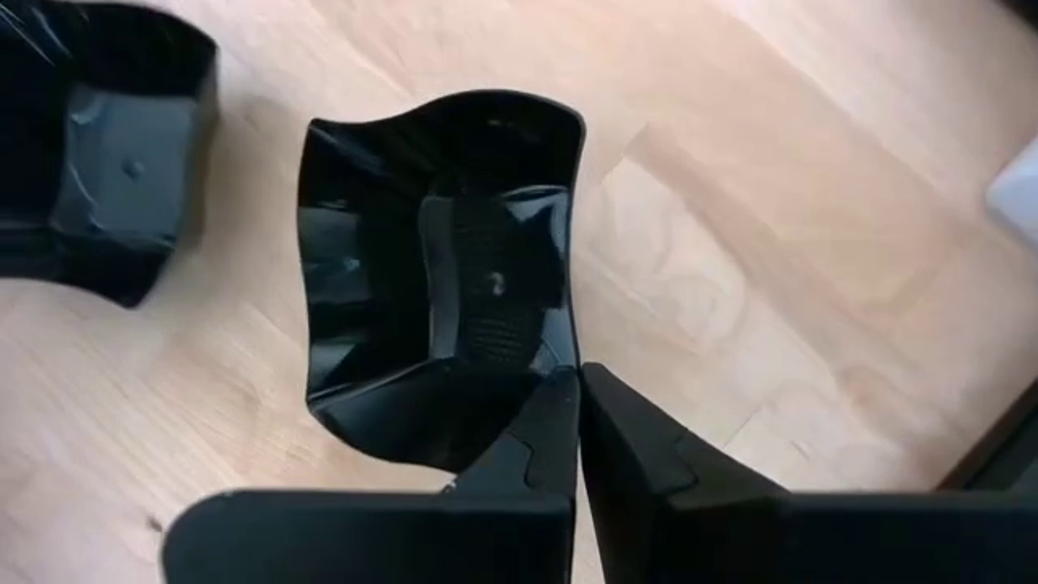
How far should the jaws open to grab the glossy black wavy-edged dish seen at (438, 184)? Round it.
7 centimetres

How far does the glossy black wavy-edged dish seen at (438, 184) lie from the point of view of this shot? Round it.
13 centimetres

